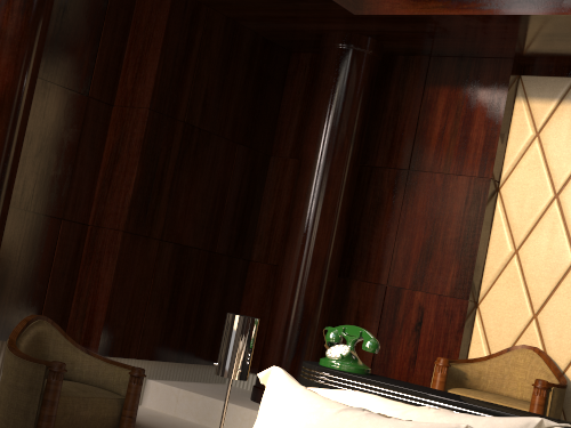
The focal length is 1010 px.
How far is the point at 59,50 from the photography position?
4.72 metres

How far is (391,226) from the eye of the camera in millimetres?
5260

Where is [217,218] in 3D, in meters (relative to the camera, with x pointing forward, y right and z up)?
(5.44, -0.37, -0.02)

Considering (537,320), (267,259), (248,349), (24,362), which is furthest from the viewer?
(267,259)

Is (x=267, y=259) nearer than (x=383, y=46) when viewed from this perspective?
No

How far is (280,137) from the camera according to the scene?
5754mm

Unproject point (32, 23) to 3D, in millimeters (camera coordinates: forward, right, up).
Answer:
(3385, -851, 641)

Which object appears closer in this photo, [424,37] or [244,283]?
[424,37]

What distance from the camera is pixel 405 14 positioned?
4.66 m

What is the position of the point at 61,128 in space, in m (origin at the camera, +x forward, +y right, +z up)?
(4.77, -1.06, 0.41)

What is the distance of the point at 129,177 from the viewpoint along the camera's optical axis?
4.90 meters

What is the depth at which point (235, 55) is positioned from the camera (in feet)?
17.7

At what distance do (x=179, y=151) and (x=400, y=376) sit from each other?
159 centimetres

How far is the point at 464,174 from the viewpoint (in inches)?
200

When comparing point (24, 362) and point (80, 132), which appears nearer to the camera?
point (24, 362)

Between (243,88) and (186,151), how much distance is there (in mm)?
556

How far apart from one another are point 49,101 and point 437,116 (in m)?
1.95

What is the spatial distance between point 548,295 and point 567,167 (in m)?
0.62

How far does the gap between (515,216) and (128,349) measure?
201 centimetres

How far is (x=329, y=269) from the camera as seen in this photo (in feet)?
16.8

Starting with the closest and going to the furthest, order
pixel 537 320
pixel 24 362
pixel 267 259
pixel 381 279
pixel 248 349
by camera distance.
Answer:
pixel 248 349 → pixel 24 362 → pixel 537 320 → pixel 381 279 → pixel 267 259

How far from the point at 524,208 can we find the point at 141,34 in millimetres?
2074

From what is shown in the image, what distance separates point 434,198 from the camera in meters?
5.15
